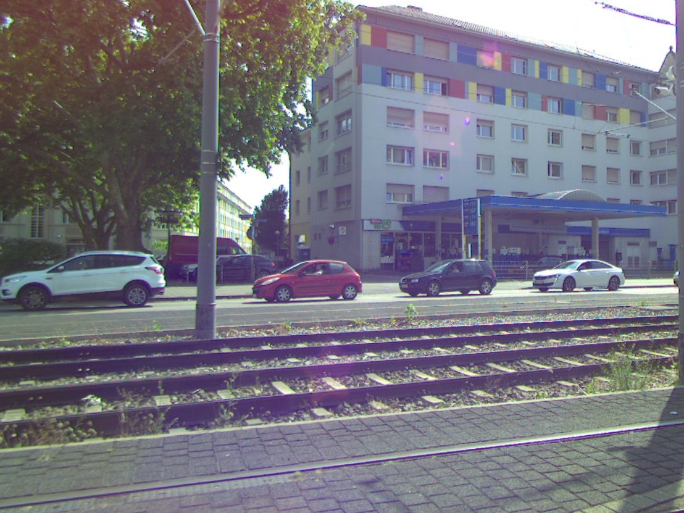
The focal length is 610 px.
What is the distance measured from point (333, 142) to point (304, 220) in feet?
37.4

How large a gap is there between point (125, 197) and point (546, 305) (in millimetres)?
22273

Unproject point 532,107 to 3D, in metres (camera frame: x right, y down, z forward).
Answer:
(16.63, -12.47, 51.17)

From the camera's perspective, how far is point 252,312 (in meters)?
14.5

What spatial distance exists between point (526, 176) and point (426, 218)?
10865 mm

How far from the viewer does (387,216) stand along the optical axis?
149ft

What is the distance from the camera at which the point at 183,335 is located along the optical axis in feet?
38.0

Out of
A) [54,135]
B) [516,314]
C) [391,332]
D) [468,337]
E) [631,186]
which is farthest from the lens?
[631,186]

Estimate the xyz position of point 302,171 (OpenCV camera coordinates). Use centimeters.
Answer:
(-369, -785, 5885)

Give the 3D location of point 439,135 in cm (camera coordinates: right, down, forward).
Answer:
(773, -923, 4737)

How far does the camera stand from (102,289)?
1917 centimetres

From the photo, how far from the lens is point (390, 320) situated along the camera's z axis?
13.7 m

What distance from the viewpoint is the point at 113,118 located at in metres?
23.3

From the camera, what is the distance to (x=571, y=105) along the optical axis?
53052 mm

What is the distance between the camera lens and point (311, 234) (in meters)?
53.6

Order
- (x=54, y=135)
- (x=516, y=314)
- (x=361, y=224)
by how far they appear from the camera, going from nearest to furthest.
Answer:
(x=516, y=314), (x=54, y=135), (x=361, y=224)

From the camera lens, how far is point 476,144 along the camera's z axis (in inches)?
1922

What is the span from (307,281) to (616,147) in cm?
4522

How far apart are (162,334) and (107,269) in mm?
8657

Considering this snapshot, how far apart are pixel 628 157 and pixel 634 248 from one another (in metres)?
8.58

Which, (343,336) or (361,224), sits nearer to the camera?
(343,336)

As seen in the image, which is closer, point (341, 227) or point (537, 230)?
point (341, 227)

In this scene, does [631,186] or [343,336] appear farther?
[631,186]
